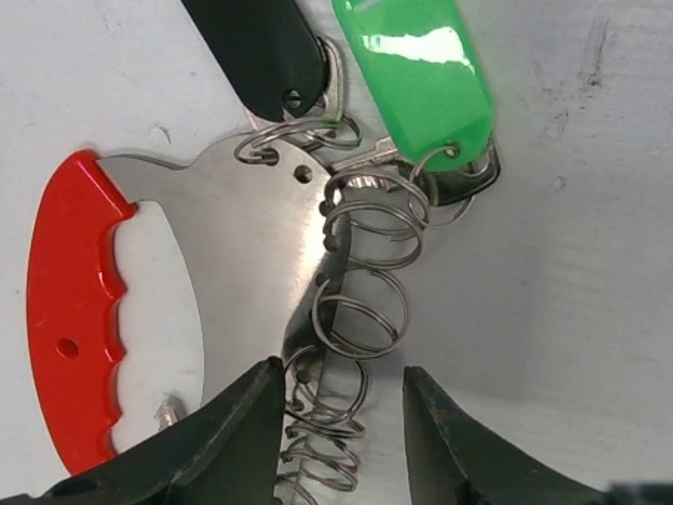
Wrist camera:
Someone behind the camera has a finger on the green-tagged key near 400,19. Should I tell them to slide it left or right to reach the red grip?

left

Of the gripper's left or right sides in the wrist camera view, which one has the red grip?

left

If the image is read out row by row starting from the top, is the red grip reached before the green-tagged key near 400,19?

no

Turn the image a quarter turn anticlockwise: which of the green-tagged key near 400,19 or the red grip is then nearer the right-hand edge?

the red grip

